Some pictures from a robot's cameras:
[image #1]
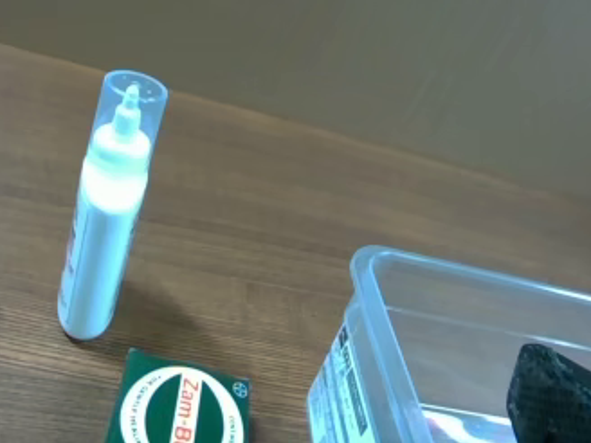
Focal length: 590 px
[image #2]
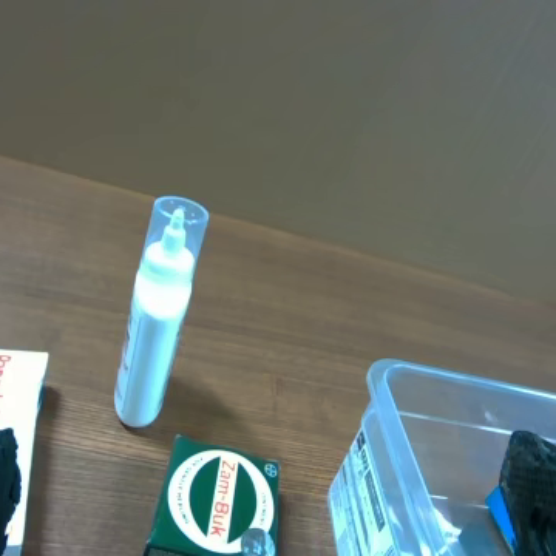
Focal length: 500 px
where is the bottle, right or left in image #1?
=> left
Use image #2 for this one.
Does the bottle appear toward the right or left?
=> left
